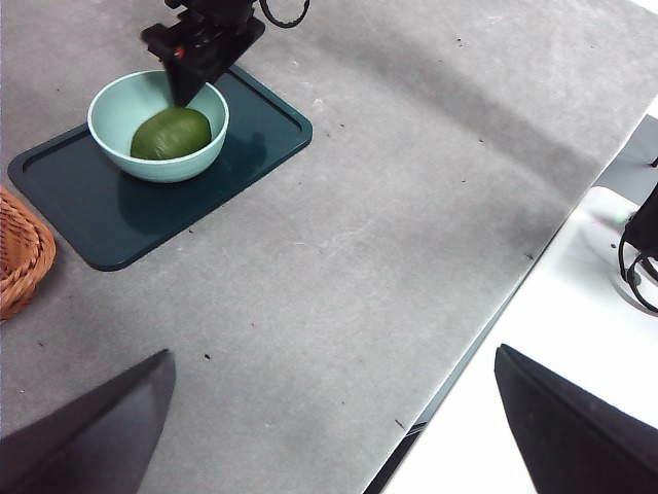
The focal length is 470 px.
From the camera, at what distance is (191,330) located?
38.3 centimetres

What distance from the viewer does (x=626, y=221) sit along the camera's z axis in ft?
1.71

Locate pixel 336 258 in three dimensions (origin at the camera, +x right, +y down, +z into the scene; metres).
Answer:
(0.000, 0.011, 0.440)

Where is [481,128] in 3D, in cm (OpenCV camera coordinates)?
(17.6, -14.6, 57.1)

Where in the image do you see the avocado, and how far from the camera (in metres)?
(172, 132), 0.425 metres

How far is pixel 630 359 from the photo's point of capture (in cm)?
42.4

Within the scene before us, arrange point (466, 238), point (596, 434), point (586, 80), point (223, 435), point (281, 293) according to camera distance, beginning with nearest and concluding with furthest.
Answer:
point (596, 434) → point (223, 435) → point (281, 293) → point (466, 238) → point (586, 80)

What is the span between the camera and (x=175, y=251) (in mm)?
421

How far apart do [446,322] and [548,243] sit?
159 millimetres

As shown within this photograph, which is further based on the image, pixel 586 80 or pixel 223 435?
pixel 586 80

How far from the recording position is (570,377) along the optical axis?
1.336 feet

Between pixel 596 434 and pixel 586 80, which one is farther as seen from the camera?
pixel 586 80

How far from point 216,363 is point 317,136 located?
0.28m

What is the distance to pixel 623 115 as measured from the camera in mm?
622

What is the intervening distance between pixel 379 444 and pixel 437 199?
0.846 ft

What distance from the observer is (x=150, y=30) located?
401mm

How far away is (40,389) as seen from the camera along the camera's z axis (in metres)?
0.34

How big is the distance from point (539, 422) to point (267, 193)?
15.71 inches
